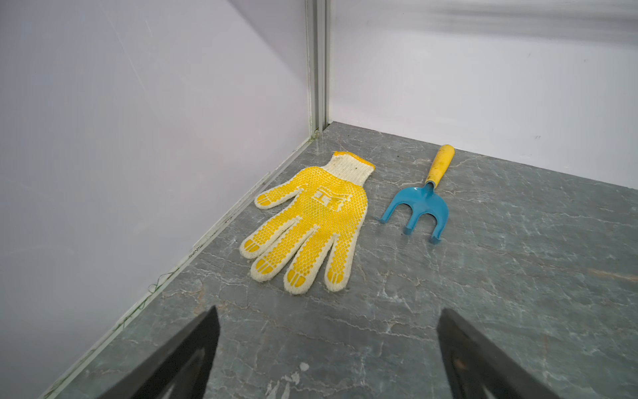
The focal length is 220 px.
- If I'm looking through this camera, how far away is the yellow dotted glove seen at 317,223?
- 28.8 centimetres.
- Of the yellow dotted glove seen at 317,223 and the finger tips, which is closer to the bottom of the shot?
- The finger tips.
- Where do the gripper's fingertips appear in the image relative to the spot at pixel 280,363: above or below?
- Above.
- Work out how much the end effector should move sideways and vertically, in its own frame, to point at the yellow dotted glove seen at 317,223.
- Left by 0.5 centimetres and down by 7.1 centimetres.
